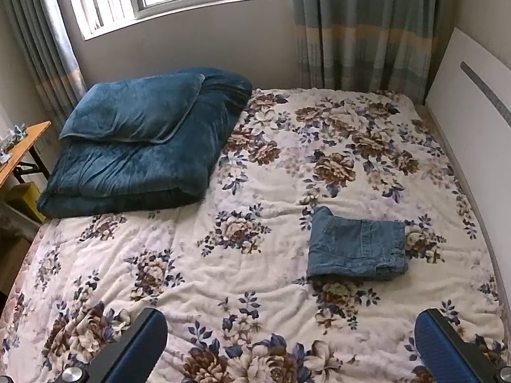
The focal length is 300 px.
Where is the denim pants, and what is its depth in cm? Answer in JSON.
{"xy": [357, 250], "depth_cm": 83.4}
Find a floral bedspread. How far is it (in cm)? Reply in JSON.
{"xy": [239, 291], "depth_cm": 82.3}
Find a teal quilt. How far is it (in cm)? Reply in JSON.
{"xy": [140, 153], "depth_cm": 103.3}
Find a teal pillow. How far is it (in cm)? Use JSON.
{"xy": [130, 109], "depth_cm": 107.0}
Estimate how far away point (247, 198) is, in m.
1.03
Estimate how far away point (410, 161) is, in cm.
110.4
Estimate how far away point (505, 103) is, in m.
0.83
